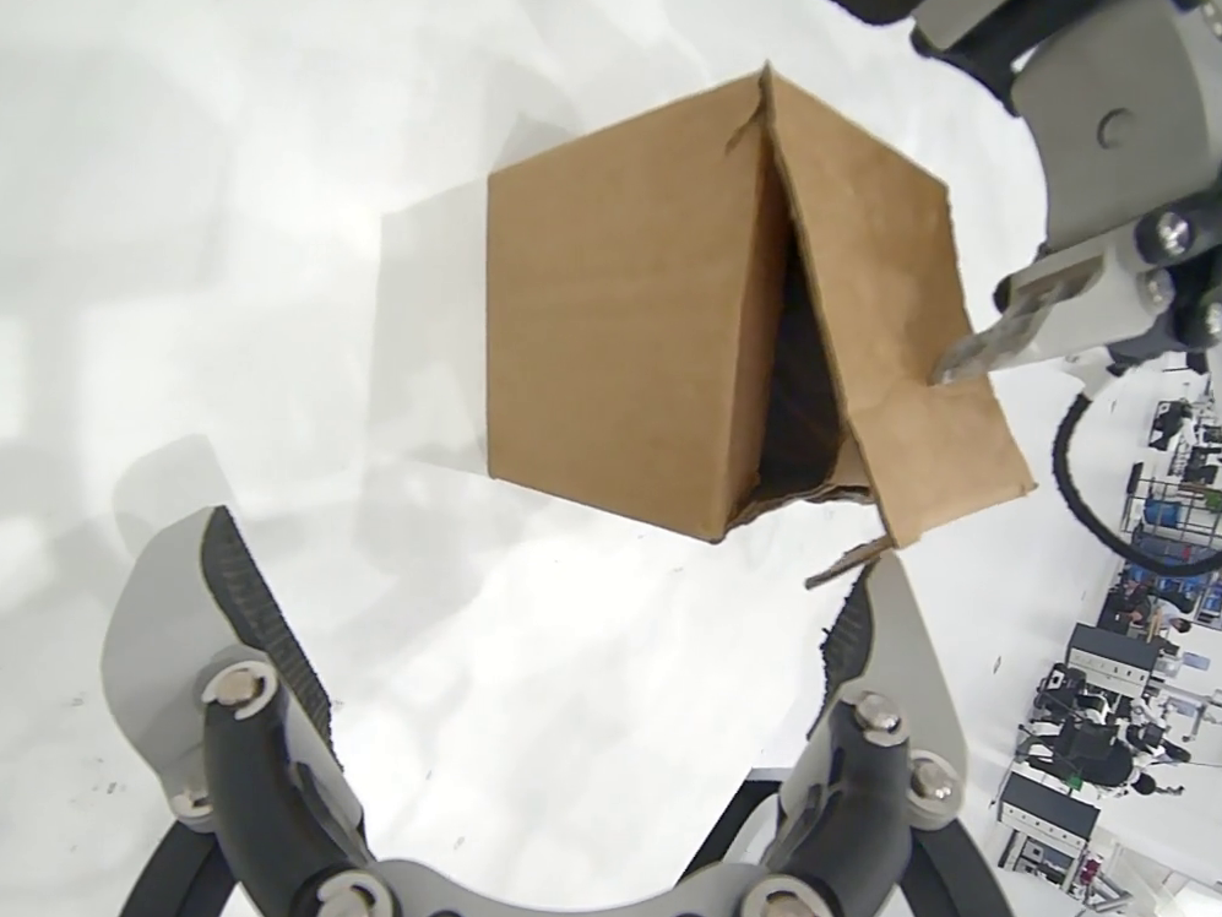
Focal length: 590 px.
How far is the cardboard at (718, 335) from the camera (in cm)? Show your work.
Physical size ~ 8.0 cm
Edges: (651, 113), (770, 507)
Size in the image = sqrt((770 - 651)**2 + (507 - 113)**2) = 412 px
Distance = focal length * physical size / size in the image = 590 * 8.0 / 412 = 11.5 cm
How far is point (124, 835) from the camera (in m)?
0.131
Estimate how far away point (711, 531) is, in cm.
11.6
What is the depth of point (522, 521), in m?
0.184
